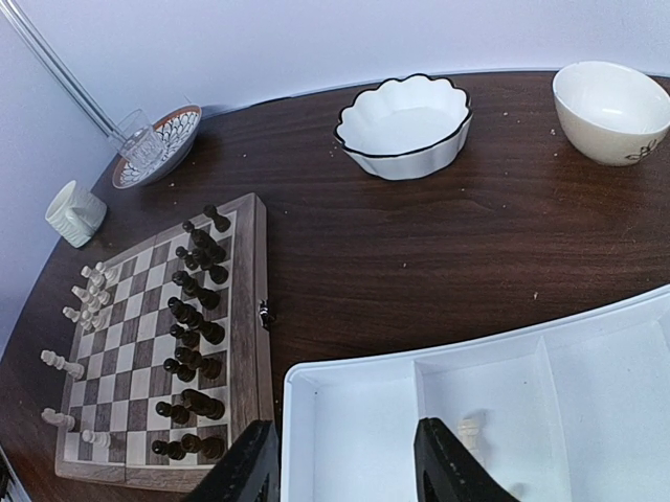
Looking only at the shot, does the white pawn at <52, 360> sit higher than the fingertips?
yes
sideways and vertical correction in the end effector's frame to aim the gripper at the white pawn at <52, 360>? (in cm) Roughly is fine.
31 cm left / 14 cm down
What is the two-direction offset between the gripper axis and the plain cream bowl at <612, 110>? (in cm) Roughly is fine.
27 cm right / 11 cm up
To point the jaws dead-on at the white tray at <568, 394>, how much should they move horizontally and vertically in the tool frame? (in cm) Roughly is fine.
14 cm right / 7 cm down
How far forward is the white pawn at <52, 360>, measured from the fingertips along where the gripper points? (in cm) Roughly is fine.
15 cm
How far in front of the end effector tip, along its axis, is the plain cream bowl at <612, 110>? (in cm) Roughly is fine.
23 cm
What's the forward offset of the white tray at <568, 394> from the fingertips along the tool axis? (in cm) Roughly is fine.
7 cm
